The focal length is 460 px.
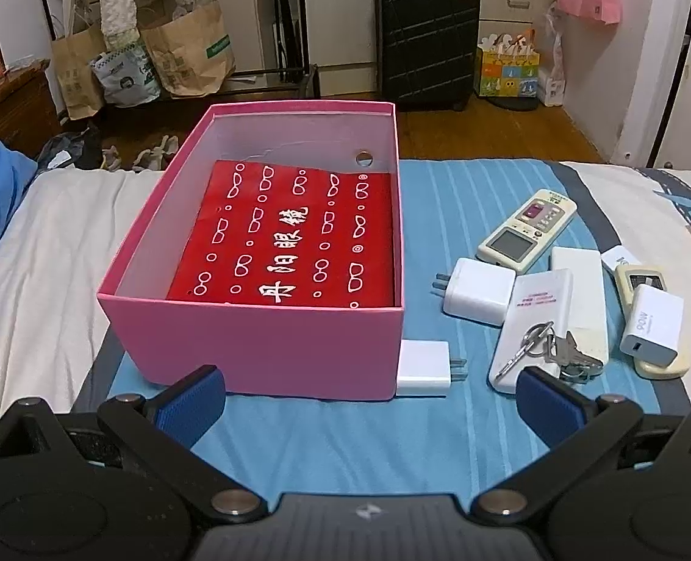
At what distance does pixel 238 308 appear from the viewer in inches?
10.42

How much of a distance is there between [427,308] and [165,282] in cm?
23.8

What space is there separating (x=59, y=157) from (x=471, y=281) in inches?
40.63

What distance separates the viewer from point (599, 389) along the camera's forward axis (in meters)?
0.323

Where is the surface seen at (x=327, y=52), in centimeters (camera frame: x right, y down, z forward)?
(-8.0, -90.4, 164.9)

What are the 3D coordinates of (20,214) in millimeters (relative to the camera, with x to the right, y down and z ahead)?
(-497, -94, 558)

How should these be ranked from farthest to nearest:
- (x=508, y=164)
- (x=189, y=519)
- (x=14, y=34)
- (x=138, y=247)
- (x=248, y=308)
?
(x=14, y=34)
(x=508, y=164)
(x=138, y=247)
(x=248, y=308)
(x=189, y=519)

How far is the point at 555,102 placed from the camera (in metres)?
1.703

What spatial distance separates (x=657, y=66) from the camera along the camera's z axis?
42.51 inches

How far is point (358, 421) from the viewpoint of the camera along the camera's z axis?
0.331 metres

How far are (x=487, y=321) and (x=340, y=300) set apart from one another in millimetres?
128

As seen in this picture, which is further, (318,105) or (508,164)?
(508,164)

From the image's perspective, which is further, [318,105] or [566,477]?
[318,105]

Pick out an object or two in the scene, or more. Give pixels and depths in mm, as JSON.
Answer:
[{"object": "small plug adapter", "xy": [424, 369], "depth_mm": 334}, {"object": "pink box", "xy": [263, 342], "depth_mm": 288}, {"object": "red packet", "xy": [293, 238], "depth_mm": 437}]

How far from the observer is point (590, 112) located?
148.3 centimetres

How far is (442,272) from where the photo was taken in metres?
0.435

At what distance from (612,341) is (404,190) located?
296mm

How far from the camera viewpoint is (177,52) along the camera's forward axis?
1325mm
